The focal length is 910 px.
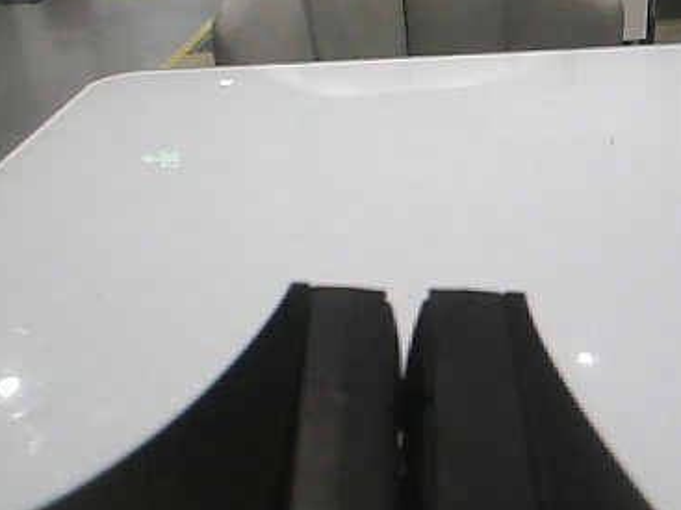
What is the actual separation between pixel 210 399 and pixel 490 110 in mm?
685

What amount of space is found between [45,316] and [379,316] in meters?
0.440

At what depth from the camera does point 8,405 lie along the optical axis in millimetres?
449

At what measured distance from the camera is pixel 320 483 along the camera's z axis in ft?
0.274

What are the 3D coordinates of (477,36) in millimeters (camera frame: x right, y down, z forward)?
(171, -274, 1111)

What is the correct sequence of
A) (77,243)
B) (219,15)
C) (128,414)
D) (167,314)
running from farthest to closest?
(219,15) → (77,243) → (167,314) → (128,414)

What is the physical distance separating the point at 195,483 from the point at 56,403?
1.280 ft

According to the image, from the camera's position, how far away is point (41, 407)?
445 mm

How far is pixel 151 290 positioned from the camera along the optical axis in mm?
532

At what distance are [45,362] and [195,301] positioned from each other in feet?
0.269

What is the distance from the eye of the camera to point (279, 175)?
66.6cm

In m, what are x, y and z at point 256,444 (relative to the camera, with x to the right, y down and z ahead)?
(-0.007, 0.017, 0.085)

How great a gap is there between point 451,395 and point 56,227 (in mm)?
564

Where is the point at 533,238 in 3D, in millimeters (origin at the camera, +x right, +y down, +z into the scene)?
(116, -10, 543)

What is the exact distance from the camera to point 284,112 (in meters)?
0.789

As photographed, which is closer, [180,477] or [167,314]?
[180,477]

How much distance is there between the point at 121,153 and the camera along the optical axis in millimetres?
732

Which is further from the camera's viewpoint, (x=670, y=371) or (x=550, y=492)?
(x=670, y=371)

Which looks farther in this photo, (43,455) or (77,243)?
(77,243)

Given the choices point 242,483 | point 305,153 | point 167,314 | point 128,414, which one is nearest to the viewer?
point 242,483

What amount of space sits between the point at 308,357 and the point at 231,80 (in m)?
0.813

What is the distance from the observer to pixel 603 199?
579 millimetres

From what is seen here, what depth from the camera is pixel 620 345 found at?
0.438m
